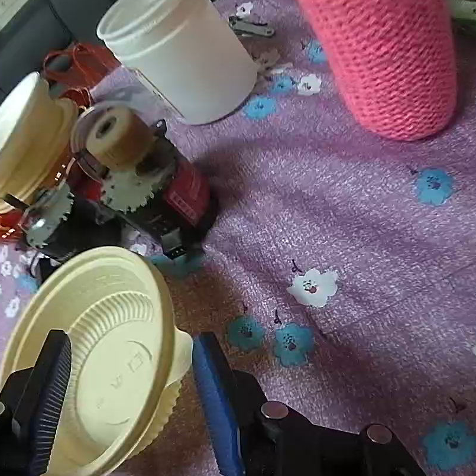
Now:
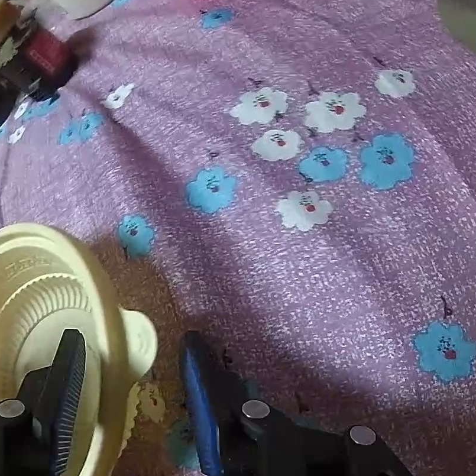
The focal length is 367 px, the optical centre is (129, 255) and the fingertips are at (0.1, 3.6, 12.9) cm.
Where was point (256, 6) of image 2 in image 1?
[470, 174]
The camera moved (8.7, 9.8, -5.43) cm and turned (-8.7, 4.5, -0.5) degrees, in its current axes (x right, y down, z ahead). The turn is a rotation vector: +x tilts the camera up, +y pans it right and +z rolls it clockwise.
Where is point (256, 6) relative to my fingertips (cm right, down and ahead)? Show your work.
Same point in image 1: (470, 174)
Lens distortion: too large to triangulate
Estimated depth: about 18.1 cm
Right of the camera: about 8.0 cm
Down from the camera: about -15.7 cm
From the fingertips = (right, down, depth) - fingertips = (8.0, -15.7, 18.1) - (0.1, 3.6, 12.9) = (7.9, -19.3, 5.2) cm
If I closed now, would that point be between the fingertips? no
